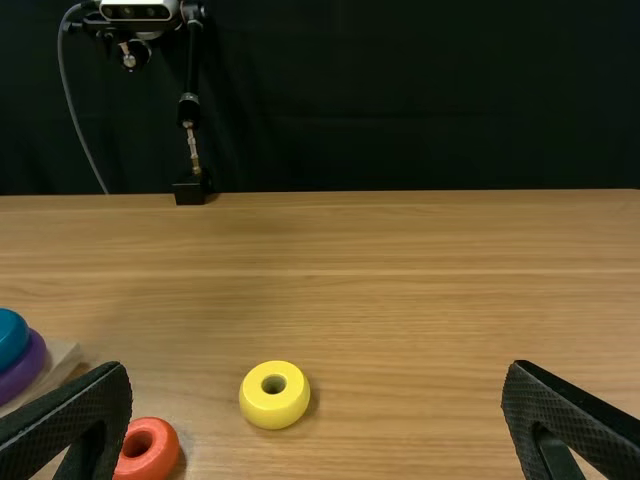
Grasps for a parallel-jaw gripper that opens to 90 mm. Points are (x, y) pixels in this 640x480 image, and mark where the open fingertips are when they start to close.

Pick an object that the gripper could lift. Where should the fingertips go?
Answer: [[226, 411], [325, 393]]

